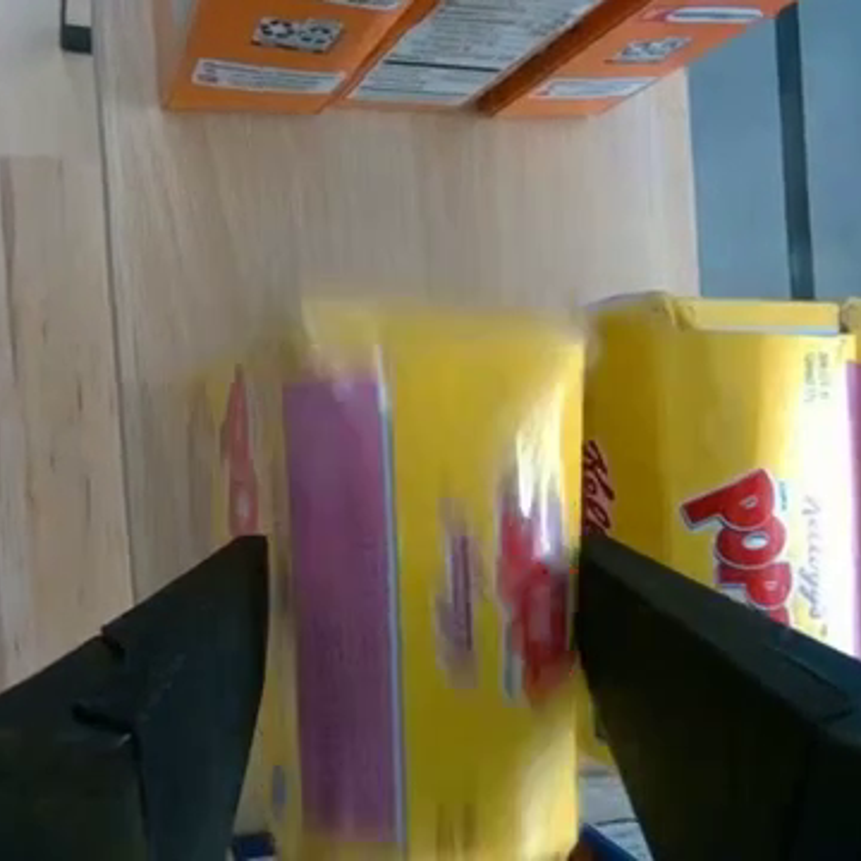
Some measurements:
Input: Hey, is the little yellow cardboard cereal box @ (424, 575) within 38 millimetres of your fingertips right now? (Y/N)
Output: Y
